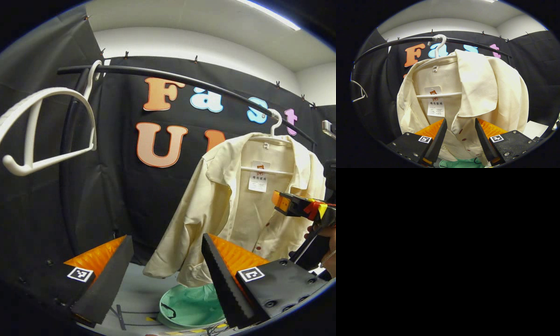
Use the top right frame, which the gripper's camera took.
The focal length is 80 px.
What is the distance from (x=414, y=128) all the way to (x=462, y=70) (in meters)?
0.23

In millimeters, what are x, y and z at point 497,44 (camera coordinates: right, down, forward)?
(847, -828, 918)

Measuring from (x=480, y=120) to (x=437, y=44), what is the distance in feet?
3.49

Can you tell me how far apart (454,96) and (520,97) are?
0.14 metres

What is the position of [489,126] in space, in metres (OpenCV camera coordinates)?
(0.063, 0.078, 0.087)

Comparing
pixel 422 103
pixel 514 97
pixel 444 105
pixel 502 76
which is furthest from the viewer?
pixel 422 103

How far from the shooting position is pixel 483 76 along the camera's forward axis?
11.8 centimetres

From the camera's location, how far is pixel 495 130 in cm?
7.1

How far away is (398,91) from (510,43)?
7.265 ft

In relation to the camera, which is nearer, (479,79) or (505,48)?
(479,79)

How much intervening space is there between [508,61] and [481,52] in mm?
663

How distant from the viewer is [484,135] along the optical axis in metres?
0.06

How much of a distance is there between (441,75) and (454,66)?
0.139ft

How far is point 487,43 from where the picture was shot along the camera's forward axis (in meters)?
0.90

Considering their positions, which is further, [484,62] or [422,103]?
[422,103]

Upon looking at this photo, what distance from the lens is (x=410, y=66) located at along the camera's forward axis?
2.810ft

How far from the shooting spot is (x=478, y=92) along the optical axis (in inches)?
4.34

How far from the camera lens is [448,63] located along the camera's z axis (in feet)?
0.60

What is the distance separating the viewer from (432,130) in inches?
3.70

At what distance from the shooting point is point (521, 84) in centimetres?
9.6

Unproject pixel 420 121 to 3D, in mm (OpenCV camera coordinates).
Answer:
(-95, 133, 201)

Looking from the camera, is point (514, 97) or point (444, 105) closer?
point (514, 97)

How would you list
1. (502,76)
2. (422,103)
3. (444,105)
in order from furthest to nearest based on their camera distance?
1. (422,103)
2. (444,105)
3. (502,76)
